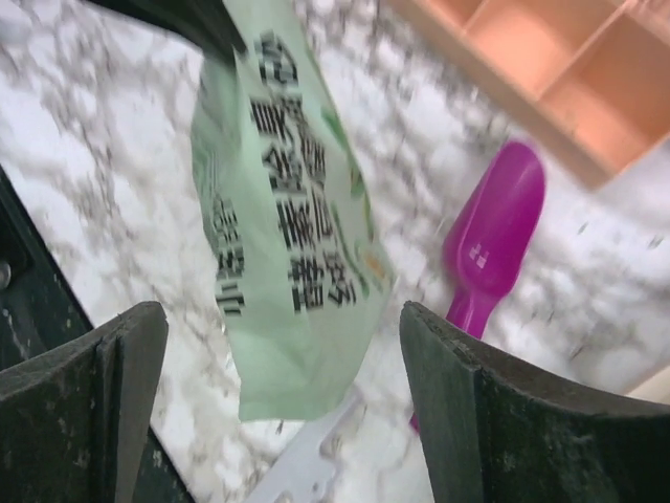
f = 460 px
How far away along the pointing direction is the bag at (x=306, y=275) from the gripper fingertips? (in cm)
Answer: The bag is 4.2 centimeters ahead.
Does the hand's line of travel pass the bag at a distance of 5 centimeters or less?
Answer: yes
